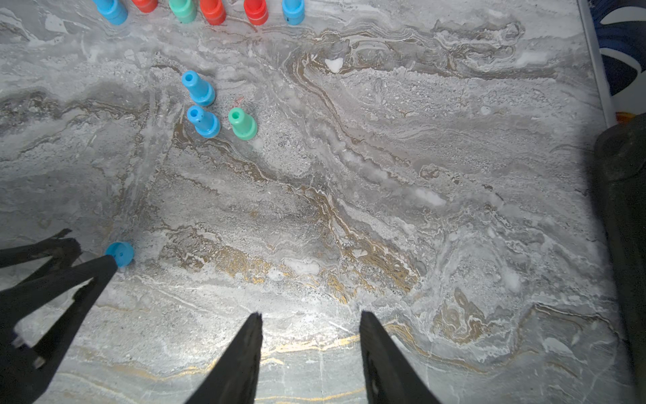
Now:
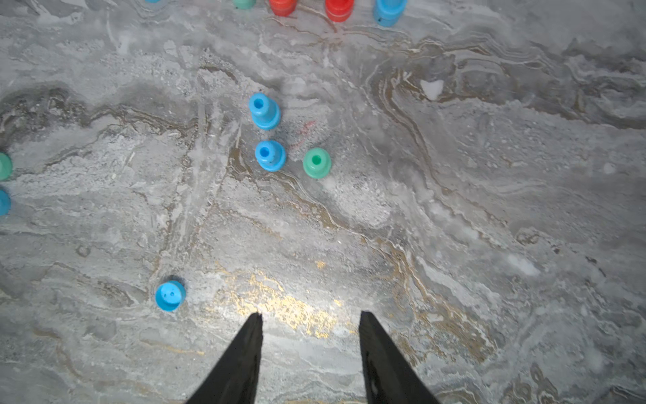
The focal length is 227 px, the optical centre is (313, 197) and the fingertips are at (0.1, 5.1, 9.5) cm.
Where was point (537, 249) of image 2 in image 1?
[440, 182]
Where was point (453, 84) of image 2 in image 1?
[350, 60]
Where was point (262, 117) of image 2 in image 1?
[194, 89]
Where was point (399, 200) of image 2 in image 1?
[317, 152]
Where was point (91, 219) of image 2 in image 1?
[54, 194]
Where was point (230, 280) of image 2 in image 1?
[174, 237]
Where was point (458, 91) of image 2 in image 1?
[355, 64]
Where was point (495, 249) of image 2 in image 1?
[403, 185]
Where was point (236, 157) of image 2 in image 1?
[180, 130]
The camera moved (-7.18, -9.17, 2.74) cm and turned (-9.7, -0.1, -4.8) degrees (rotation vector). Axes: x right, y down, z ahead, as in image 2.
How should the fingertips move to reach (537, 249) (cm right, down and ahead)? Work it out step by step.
In image 1: (440, 182)
Lens distortion: small
Without the rotation = (440, 182) rotated by (9.7, 0.1, 4.8) degrees = (446, 154)
Shift in y = 154 - 249 = -95 px
Pixels from centre = 154 - 197 = -43 px
Depth = (focal length * move down - pixels from centre * move ahead) / shift = (227 * (-9.17) - (-43) * 2.74) / (-95) = (-2081.59 - (-117.82)) / (-95) = -1963.77 / (-95) = 20.7 cm
Right of the camera ~ 20.6 cm
Down from the camera ~ 4.4 cm
Offset = (right, down, depth) - fingertips = (20.6, 4.4, 20.7) - (0.1, 5.1, 9.5) = (20.5, -0.7, 11.2) cm
Would the fingertips close on that exact spot? no
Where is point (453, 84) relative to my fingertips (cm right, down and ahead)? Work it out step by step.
In image 1: (350, 60)
Lens distortion: small
Without the rotation = (350, 60) rotated by (9.7, 0.1, 4.8) degrees = (370, 5)
Shift in x = 370 - 453 = -83 px
Pixels from centre = 370 - 313 = 57 px
Depth = (focal length * move right - pixels from centre * move ahead) / shift = (227 * (-7.18) - 57 * 2.74) / (-83) = (-1629.86 - 156.18) / (-83) = -1786.04 / (-83) = 21.5 cm
Right of the camera ~ 13.3 cm
Down from the camera ~ -10.0 cm
Offset = (right, down, depth) - fingertips = (13.3, -10.0, 21.5) - (0.1, 5.1, 9.5) = (13.2, -15.1, 12.0) cm
Would the fingertips close on that exact spot? no
